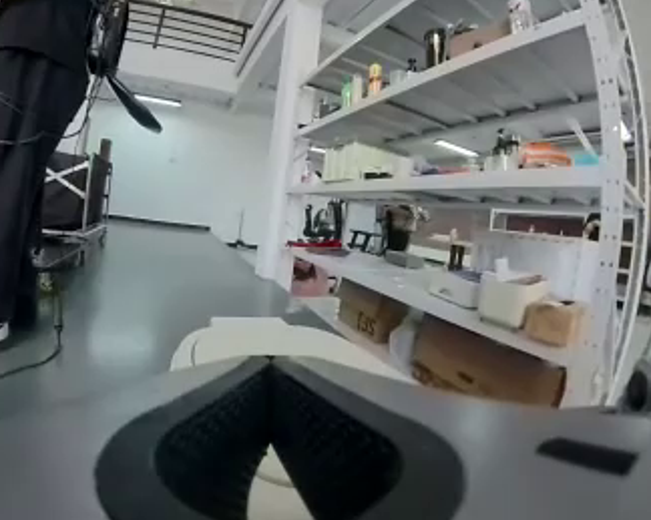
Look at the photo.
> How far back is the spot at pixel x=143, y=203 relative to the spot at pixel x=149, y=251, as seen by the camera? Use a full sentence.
Compared with the spot at pixel x=149, y=251, the spot at pixel x=143, y=203 is farther from the lens by 166 centimeters.
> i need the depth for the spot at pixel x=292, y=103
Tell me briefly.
The depth of the spot at pixel x=292, y=103 is 196 centimeters.
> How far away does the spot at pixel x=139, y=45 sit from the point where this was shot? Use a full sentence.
Relative to the camera, the spot at pixel x=139, y=45 sits at a depth of 284 centimeters.
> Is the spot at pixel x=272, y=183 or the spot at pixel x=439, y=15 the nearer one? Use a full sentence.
Of the spot at pixel x=272, y=183 and the spot at pixel x=439, y=15, the one in front from the camera's view is the spot at pixel x=439, y=15.
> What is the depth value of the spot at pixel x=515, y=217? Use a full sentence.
The photo places the spot at pixel x=515, y=217 at a depth of 544 centimeters.
